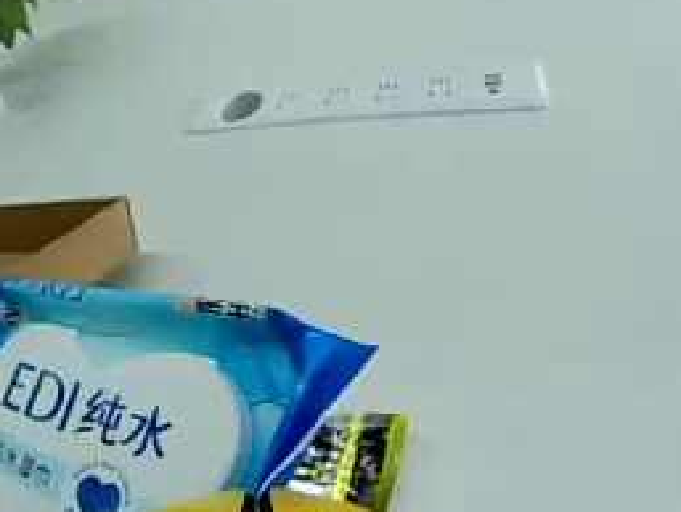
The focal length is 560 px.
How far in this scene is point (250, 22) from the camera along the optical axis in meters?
0.58

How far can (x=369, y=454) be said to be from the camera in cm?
24.2

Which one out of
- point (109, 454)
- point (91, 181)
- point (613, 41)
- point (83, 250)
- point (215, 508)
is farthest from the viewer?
point (91, 181)

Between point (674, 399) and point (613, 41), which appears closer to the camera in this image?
point (674, 399)

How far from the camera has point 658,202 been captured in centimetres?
29.6

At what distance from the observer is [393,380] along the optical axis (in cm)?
27.0

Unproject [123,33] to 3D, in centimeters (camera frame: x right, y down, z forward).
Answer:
(-29.3, -31.1, 68.8)

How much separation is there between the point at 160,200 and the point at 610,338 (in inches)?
12.82

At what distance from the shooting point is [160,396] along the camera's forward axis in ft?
0.49

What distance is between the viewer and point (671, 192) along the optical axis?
0.978 ft

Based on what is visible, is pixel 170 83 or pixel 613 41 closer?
pixel 613 41

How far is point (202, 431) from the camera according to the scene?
13.9 cm

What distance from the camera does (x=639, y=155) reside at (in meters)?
0.32

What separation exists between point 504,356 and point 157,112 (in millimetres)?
398

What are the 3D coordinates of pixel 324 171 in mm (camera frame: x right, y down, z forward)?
(-11, -59, 385)

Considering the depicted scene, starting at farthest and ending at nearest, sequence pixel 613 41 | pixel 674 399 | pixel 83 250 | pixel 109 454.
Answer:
pixel 613 41
pixel 83 250
pixel 674 399
pixel 109 454

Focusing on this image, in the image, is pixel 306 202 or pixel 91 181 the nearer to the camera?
pixel 306 202

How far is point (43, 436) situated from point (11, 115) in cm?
62.6

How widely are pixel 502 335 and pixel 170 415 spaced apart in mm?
180

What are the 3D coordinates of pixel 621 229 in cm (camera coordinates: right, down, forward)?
(16.2, -1.4, 29.2)

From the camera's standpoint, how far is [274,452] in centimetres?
12.6

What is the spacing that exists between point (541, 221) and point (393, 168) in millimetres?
108

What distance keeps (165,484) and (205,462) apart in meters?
0.01
